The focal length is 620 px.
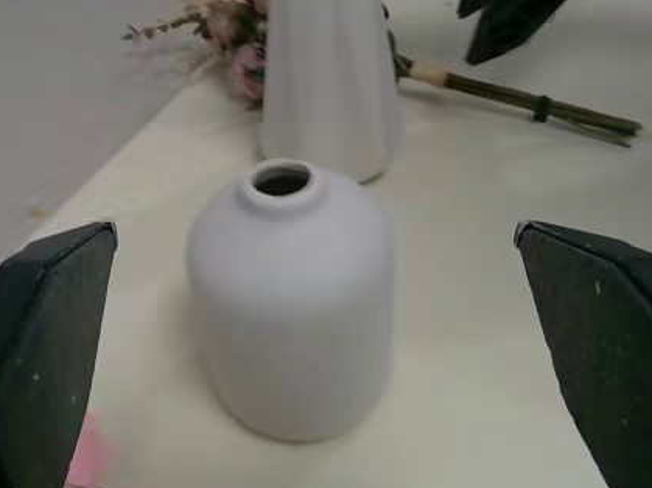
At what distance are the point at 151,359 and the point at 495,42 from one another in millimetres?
272

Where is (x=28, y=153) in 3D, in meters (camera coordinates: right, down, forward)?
(-0.200, -0.061, 0.392)

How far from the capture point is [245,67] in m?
0.389

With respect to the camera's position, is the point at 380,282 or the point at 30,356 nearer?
the point at 30,356

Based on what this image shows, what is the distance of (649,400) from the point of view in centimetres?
7.6

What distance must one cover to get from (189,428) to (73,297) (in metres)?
0.165

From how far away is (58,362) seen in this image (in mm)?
75

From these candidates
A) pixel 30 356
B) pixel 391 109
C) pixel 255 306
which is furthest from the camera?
pixel 391 109

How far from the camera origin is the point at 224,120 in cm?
39.7

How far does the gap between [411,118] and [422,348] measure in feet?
0.567

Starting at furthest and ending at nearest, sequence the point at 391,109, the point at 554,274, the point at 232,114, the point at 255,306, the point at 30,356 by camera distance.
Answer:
the point at 232,114 > the point at 391,109 > the point at 255,306 > the point at 554,274 > the point at 30,356

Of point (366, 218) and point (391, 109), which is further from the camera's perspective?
point (391, 109)

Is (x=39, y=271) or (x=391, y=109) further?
(x=391, y=109)

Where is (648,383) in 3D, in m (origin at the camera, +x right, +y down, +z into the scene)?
(0.037, 0.016, 0.076)

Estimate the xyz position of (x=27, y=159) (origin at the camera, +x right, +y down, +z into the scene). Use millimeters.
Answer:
(-198, -56, 387)

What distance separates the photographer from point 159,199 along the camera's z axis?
341 mm

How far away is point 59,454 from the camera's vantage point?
0.249 feet

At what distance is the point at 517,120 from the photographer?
36.8 centimetres

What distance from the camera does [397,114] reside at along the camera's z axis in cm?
34.3

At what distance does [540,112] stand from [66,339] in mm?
334

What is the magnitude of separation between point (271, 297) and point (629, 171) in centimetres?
22.5

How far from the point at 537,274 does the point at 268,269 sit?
0.097m

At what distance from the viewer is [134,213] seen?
335 millimetres
